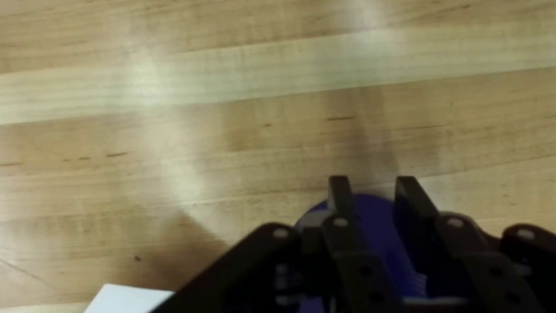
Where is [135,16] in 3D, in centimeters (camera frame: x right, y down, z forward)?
(-7.0, -6.9, 20.6)

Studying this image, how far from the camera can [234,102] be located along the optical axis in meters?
0.209

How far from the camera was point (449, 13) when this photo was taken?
19.1cm

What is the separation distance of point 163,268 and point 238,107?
100 mm

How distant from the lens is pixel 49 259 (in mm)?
238

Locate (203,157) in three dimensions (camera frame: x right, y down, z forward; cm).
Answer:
(-3.9, 0.0, 21.6)

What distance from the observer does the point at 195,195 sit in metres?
0.221

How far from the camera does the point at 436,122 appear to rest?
0.200 metres

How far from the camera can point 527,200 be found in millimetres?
203

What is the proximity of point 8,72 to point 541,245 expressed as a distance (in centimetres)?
24.8

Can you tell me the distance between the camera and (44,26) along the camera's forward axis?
212 millimetres

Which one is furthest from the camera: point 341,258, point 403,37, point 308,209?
point 308,209

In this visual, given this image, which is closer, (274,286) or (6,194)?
(274,286)

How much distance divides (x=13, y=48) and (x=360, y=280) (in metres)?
0.214

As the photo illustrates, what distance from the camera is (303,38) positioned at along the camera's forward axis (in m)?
0.199

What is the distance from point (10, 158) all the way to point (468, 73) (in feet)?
0.795

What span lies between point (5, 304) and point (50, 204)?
71 millimetres

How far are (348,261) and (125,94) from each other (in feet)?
0.527

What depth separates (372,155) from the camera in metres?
0.206

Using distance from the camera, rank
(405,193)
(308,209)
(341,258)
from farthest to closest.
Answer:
1. (308,209)
2. (405,193)
3. (341,258)

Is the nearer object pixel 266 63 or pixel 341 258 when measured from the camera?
pixel 341 258

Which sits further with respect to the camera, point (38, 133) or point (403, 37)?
point (38, 133)

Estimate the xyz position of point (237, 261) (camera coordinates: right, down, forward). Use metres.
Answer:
(-0.010, 0.027, 0.106)
